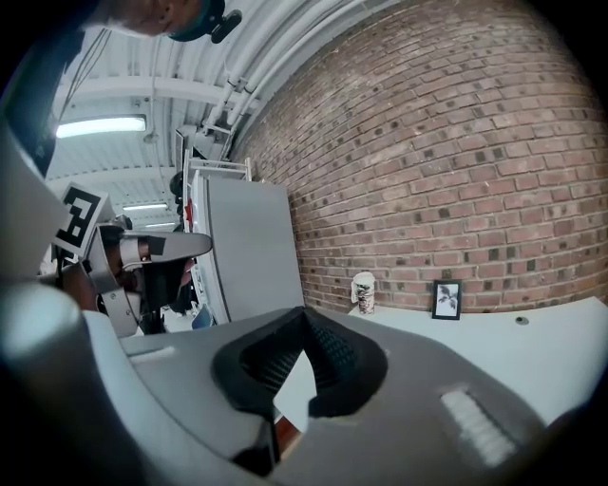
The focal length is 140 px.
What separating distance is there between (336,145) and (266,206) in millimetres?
509

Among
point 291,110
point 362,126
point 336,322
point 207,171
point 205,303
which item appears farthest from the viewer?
point 207,171

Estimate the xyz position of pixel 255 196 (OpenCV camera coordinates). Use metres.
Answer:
(-0.262, -0.235, 0.748)

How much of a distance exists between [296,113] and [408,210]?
970mm

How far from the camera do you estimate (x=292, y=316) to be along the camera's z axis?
0.092 meters

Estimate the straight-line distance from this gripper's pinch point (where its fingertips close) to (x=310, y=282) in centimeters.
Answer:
89.1

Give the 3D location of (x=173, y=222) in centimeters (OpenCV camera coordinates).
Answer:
(-457.8, -61.6, 406.9)

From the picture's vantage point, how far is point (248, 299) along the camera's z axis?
0.671 metres

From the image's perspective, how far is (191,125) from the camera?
4.151 ft

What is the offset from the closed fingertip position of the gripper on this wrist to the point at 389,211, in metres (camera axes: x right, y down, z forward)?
(0.370, -0.175, 0.446)

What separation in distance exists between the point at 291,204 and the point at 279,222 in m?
0.212

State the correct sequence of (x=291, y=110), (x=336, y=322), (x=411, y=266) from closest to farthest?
(x=336, y=322), (x=411, y=266), (x=291, y=110)

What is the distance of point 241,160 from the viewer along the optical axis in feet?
5.108

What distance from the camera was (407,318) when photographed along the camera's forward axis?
1.542 ft

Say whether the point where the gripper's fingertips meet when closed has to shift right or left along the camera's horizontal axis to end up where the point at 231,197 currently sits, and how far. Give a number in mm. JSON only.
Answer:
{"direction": "left", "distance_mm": 347}

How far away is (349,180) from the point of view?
0.663 m

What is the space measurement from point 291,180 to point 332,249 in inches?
21.77

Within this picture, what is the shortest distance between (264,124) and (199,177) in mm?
1009

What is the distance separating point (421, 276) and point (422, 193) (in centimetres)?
33.3

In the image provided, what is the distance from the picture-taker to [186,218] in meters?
0.703

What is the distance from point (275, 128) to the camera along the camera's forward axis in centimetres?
102.9

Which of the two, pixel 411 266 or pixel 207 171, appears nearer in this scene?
pixel 411 266

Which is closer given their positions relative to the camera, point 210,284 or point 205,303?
point 210,284

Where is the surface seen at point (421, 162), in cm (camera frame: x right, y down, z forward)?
(45.5, -29.8, 42.5)

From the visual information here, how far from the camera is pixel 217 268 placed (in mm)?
587

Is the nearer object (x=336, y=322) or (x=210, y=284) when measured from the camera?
(x=336, y=322)

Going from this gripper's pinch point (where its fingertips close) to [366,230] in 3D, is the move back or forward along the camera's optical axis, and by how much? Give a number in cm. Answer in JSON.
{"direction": "forward", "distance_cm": 53.4}
